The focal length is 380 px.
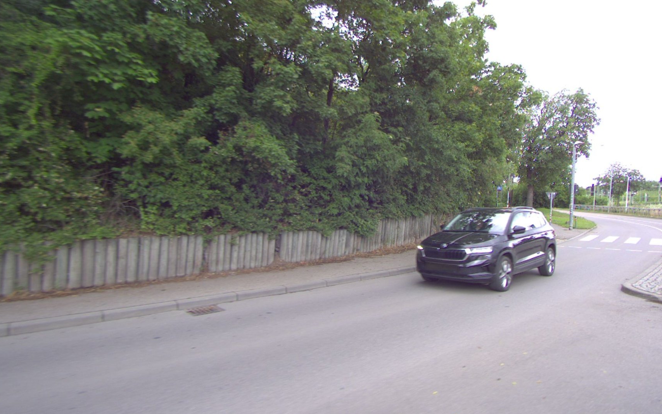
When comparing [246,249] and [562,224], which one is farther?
[562,224]

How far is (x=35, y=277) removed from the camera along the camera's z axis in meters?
6.28

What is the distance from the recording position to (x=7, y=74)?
6.15 meters

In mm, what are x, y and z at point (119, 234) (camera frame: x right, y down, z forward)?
(-3840, 485, 7042)

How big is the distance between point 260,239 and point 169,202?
2278mm

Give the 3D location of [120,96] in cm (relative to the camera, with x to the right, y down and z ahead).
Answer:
(-386, -195, 708)

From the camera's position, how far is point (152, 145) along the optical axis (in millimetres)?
6973

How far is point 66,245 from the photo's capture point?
649 centimetres

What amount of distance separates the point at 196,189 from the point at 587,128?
45.5 m

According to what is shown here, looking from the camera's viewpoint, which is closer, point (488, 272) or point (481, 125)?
point (488, 272)

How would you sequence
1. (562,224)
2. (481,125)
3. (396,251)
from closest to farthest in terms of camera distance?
(396,251)
(481,125)
(562,224)

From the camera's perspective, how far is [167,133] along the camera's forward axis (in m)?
6.84

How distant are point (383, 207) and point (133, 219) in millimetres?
7348

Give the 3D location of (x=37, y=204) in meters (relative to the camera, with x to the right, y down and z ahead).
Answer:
(-4.79, -0.04, 6.37)

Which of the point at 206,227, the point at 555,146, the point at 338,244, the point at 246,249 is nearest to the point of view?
the point at 206,227

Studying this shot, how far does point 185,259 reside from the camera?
782 cm

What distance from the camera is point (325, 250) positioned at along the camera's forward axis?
418 inches

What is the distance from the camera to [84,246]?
662cm

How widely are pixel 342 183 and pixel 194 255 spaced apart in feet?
15.0

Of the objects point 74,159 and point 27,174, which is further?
point 74,159

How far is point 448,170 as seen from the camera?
1354cm

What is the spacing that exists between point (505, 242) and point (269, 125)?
5388 mm

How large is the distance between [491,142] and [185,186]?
475 inches
